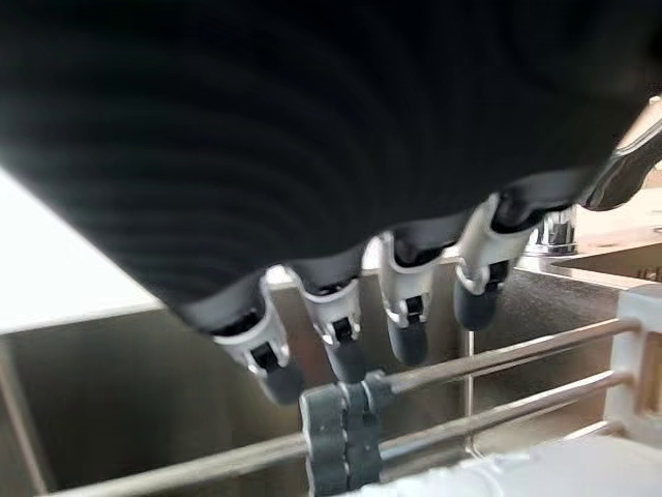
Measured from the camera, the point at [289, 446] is 0.106 metres away.
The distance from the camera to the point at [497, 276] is 0.112 metres.
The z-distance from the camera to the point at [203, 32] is 0.037 metres.
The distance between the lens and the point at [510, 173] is 0.064 metres.
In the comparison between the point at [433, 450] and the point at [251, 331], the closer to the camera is the point at [251, 331].
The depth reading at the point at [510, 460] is 0.084 metres.
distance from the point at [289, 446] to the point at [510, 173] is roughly 0.101 metres
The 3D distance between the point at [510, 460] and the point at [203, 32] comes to 0.107 metres.
